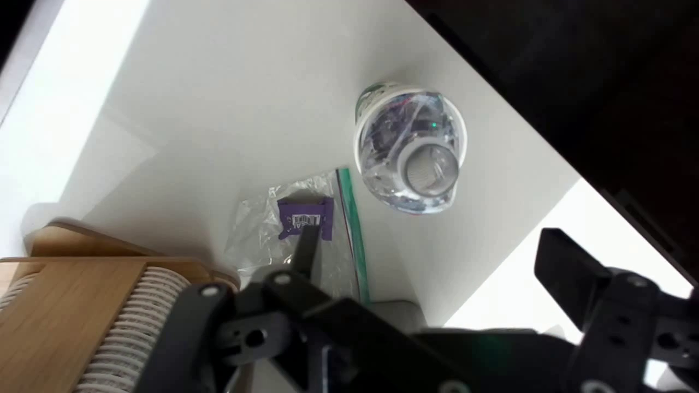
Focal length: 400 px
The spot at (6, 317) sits 34.0 cm from the camera.
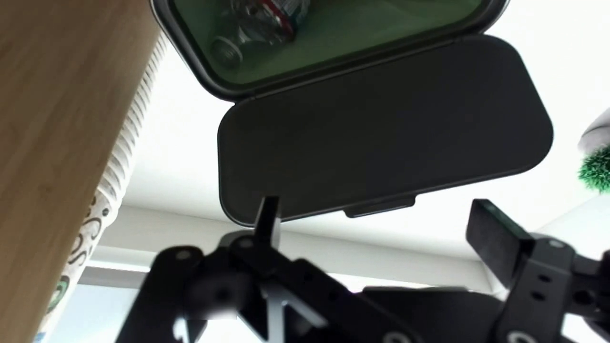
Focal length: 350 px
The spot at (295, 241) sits 98.5 cm from the camera.
